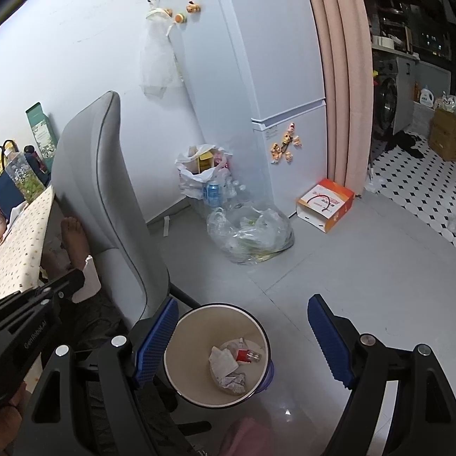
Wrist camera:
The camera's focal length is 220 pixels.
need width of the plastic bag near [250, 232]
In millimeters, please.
That'd be about 349 mm.

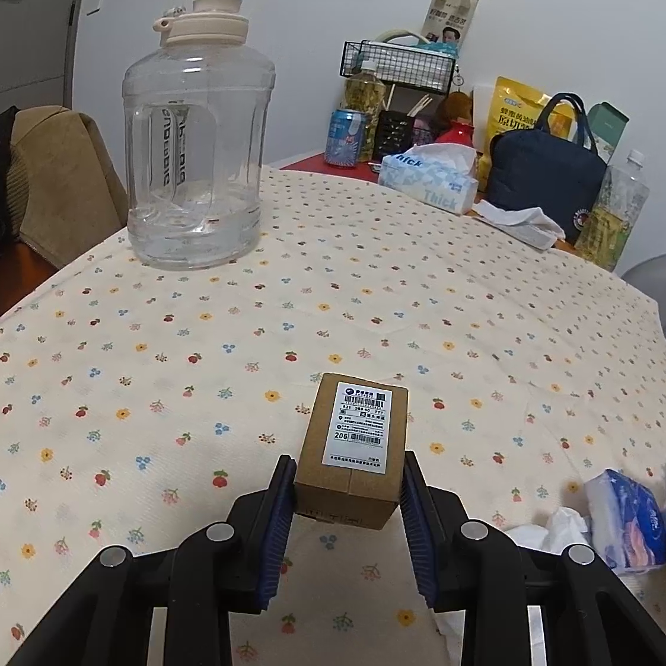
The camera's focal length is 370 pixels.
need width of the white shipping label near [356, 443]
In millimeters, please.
That'd be about 19 mm.

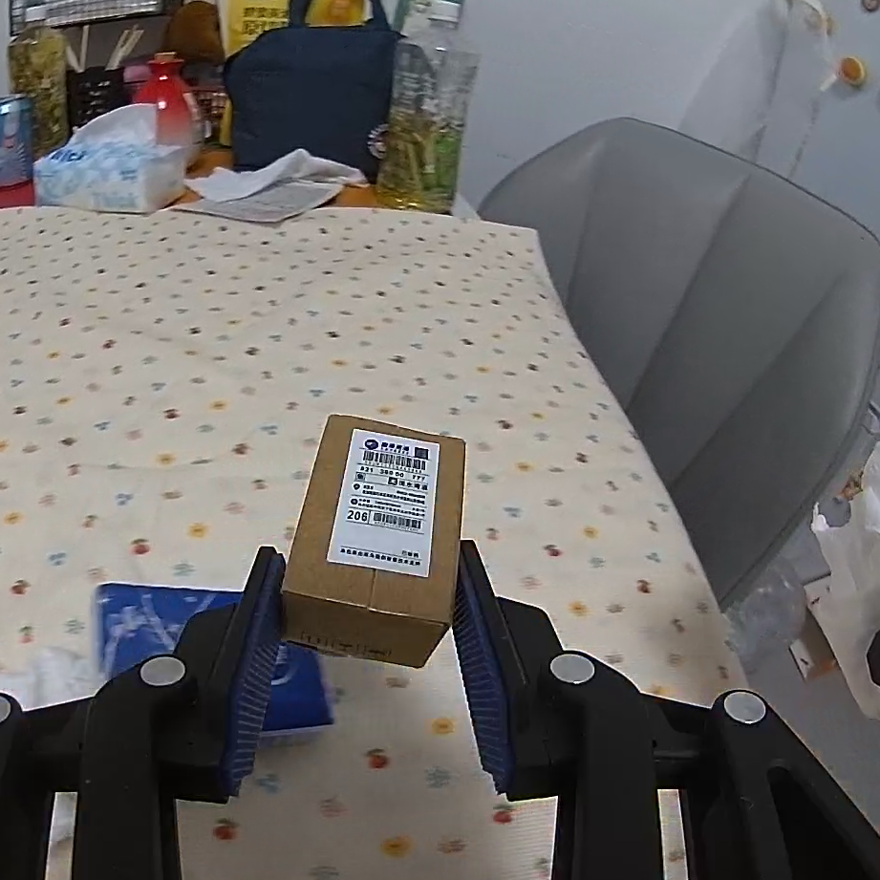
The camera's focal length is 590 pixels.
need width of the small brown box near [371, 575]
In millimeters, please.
That'd be about 31 mm.

